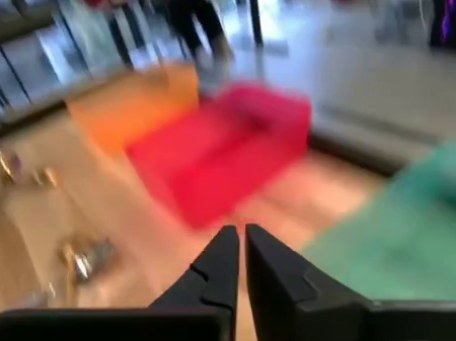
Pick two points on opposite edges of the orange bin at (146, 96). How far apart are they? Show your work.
True size ≈ 18.1 cm
Opposite edges: (85, 131), (196, 76)
Size in the image = √((196 - 85)² + (131 - 76)²) = 124 px
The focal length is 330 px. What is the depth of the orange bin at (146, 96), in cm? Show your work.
Distance from the camera = focal length · true size / size in the image = 330 · 18.1 / 124 = 48.2 cm
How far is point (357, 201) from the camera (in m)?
0.316
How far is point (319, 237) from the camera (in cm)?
29.4
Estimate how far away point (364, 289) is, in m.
0.247
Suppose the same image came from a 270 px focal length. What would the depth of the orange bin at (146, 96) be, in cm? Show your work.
Distance from the camera = focal length · true size / size in the image = 270 · 18.1 / 124 = 39.4 cm
